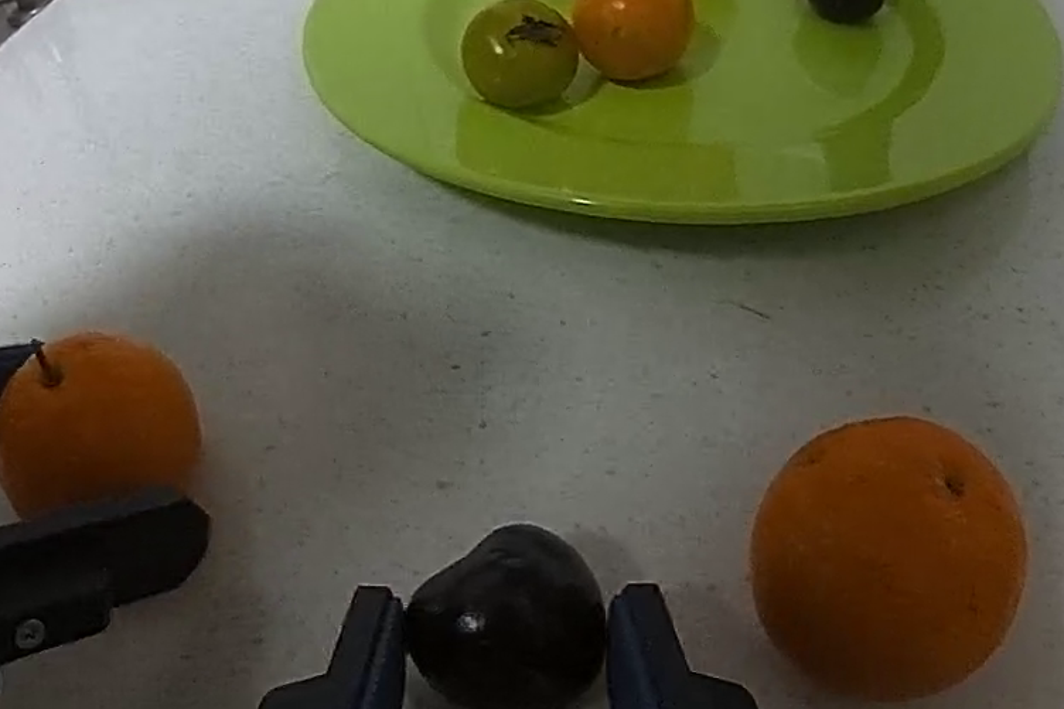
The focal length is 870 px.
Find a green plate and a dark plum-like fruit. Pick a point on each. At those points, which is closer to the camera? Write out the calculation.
Green plate: pixel (947, 140), depth ≈ 17.3 cm
Dark plum-like fruit: pixel (511, 638), depth ≈ 11.1 cm
Comparison: 11.1 < 17.3
Closer to the camera: dark plum-like fruit
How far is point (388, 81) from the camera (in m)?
0.22
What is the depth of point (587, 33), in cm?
20.7
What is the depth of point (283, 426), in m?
0.17
